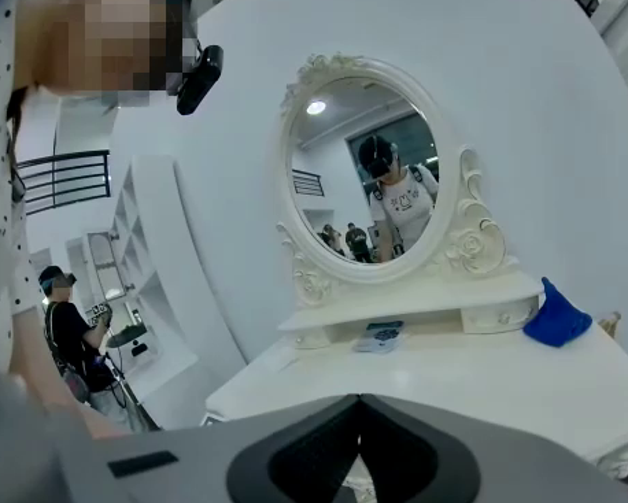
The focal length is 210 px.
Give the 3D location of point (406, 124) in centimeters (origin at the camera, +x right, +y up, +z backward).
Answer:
(22.8, 35.0, -48.9)

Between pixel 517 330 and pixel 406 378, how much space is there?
27.0cm

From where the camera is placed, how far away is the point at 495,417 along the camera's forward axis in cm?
15.9

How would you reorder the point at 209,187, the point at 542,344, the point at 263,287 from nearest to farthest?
1. the point at 542,344
2. the point at 263,287
3. the point at 209,187

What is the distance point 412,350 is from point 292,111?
2.520ft

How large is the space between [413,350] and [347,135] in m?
0.616

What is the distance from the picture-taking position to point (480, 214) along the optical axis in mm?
397

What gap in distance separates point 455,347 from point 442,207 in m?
0.335

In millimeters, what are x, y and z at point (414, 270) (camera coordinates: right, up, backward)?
(267, -46, -509)

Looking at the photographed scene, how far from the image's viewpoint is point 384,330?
533 mm

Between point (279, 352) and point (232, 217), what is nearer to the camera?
point (279, 352)

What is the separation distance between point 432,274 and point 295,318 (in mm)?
466

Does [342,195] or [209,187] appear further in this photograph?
[209,187]

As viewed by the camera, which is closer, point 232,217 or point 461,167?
point 461,167

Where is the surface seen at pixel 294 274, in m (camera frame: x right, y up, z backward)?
(-0.071, -0.081, -0.738)

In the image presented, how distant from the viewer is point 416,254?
504 mm

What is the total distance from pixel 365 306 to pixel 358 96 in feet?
1.990

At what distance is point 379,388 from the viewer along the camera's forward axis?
13.12 inches

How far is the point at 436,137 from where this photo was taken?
17.22 inches

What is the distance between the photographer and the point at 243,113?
0.791m

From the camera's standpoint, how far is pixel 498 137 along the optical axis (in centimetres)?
36.1

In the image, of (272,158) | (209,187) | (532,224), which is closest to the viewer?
(532,224)

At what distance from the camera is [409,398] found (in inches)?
10.91
